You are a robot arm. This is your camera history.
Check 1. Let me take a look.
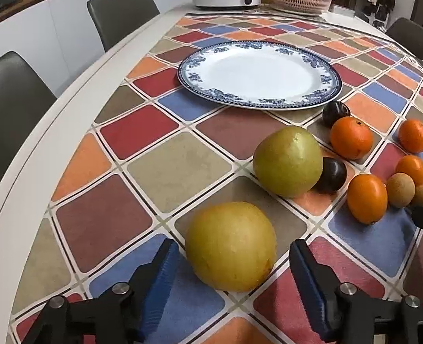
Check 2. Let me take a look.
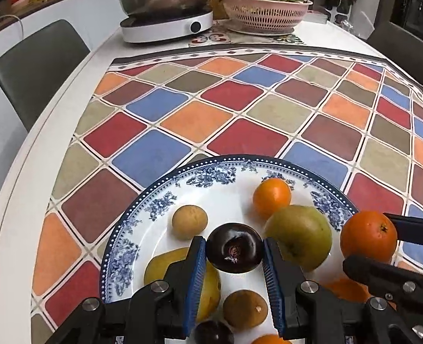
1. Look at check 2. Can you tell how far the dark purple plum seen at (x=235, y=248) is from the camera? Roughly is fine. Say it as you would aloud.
Eleven centimetres
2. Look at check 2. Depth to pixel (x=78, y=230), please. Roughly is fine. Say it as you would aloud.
Nineteen centimetres
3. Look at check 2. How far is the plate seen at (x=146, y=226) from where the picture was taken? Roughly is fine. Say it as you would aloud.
Eighteen centimetres
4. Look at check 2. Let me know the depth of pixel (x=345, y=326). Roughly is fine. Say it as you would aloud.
Six centimetres
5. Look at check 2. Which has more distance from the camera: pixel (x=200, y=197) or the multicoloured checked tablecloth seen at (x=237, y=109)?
The multicoloured checked tablecloth seen at (x=237, y=109)
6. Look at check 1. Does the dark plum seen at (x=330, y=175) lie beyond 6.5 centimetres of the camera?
Yes
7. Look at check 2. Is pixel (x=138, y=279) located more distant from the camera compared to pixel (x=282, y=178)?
No
